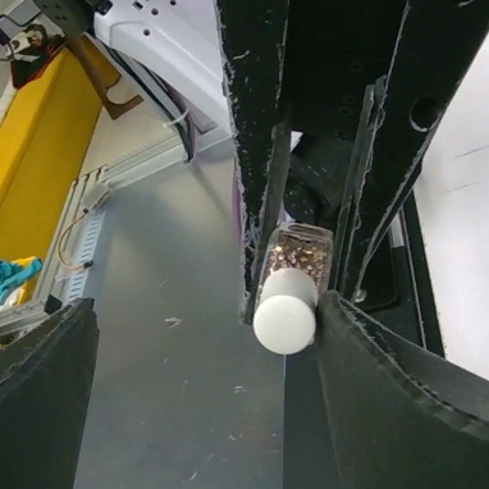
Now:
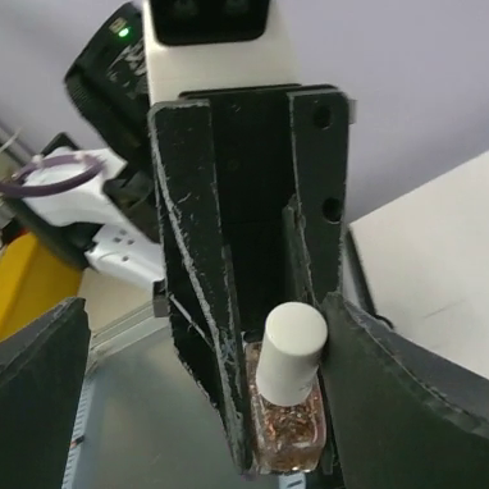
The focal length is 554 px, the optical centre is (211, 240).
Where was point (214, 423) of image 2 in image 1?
[224, 253]
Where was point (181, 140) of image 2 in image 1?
moved
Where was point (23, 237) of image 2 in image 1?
[36, 81]
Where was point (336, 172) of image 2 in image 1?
moved
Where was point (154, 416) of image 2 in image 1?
[163, 245]
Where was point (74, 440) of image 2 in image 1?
[83, 265]
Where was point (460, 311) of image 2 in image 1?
out of view
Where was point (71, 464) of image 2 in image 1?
[79, 286]
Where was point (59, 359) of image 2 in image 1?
on the gripper
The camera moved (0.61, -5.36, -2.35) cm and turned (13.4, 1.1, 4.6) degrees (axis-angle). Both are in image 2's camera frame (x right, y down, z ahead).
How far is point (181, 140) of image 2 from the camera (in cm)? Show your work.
Same point in image 1: it moved, so can't triangulate
Depth by eye ≈ 19.2 cm
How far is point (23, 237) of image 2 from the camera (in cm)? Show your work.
Same point in image 1: (36, 81)
Lens distortion: small
Corrected for the turn = (36, 81) rotated by (-13.4, -1.1, -4.6) degrees = (24, 228)
Parallax in y = 228 − 237 = -9 px, too small to triangulate
Depth by eye ≈ 318.9 cm
